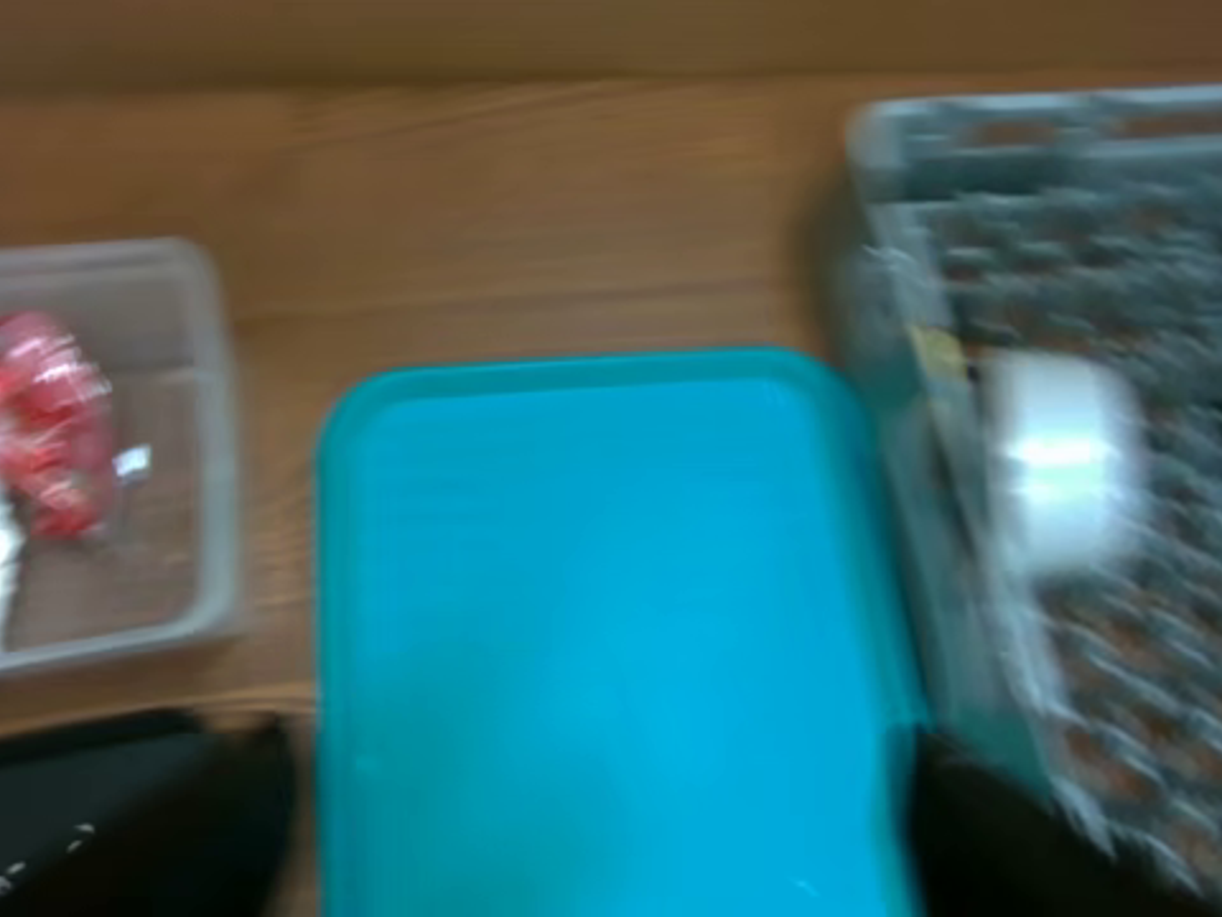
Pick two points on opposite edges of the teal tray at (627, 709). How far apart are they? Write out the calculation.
Actual span: about 31.0 cm
Edges: (319, 632), (905, 632)
Apparent span = 905 - 319 = 586 px
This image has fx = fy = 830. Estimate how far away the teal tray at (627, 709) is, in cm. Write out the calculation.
Depth = focal length * actual span / apparent span = 830 * 31.0 / 586 = 43.9 cm
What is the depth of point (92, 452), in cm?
40.7
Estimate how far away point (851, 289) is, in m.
0.478
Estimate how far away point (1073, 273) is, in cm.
53.3
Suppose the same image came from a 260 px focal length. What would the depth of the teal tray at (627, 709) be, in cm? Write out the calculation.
Depth = focal length * actual span / apparent span = 260 * 31.0 / 586 = 13.8 cm
